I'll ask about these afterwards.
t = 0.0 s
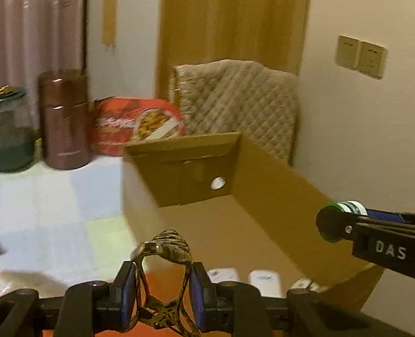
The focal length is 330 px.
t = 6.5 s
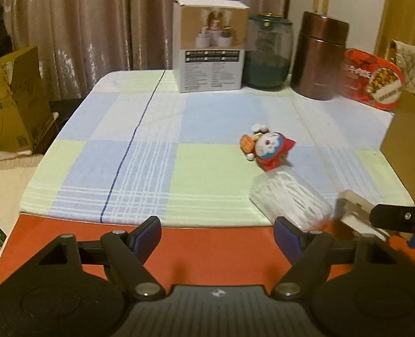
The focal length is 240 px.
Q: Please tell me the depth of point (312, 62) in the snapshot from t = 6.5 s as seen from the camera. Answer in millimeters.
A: 449 millimeters
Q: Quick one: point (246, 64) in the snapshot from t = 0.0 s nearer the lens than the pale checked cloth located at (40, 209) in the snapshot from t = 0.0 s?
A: no
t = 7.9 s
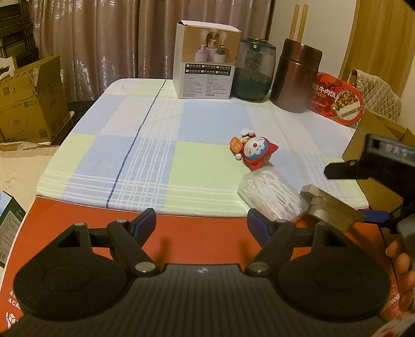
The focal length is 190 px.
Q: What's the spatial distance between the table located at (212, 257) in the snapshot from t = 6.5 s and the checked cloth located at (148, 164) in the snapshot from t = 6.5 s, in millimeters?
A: 155 millimeters
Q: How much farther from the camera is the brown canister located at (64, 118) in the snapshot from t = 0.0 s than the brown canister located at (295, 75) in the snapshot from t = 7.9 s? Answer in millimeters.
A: 176 millimeters
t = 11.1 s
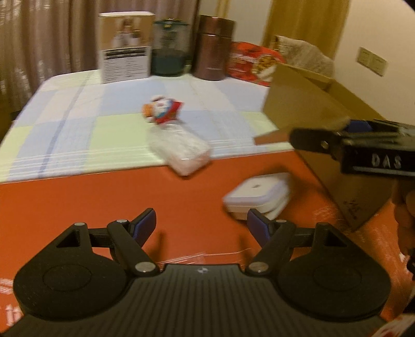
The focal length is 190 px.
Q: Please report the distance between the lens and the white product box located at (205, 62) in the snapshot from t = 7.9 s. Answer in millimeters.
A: 395 millimeters
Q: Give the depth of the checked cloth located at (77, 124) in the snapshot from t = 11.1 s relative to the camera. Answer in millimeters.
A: 295 millimeters
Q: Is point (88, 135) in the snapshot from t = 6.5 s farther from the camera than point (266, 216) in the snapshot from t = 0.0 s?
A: no
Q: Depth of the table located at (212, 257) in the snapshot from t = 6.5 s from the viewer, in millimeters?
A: 224 millimeters
